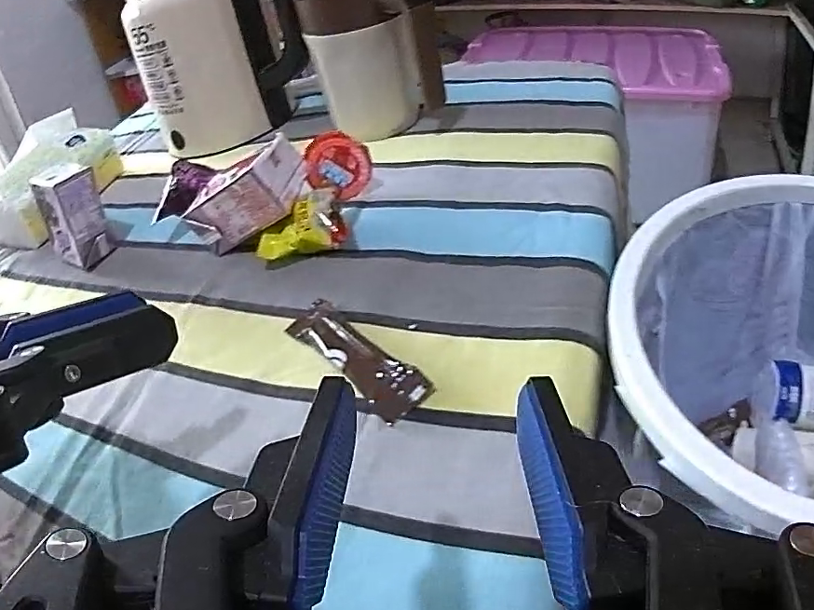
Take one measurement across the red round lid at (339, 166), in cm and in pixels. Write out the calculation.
Physical span ~ 4.9 cm
Endpoints: (304, 151), (370, 179)
Span in pixels = sqrt((370 - 304)**2 + (179 - 151)**2) = 72 px
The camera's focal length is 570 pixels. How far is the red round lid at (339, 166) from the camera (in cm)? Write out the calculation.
Distance from the camera = focal length * physical span / span in pixels = 570 * 4.9 / 72 = 38.8 cm
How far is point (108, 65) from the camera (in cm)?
139.3
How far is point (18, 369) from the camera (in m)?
0.117
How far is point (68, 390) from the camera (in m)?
0.133
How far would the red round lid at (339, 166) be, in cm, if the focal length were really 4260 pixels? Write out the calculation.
Distance from the camera = focal length * physical span / span in pixels = 4260 * 4.9 / 72 = 289.9 cm
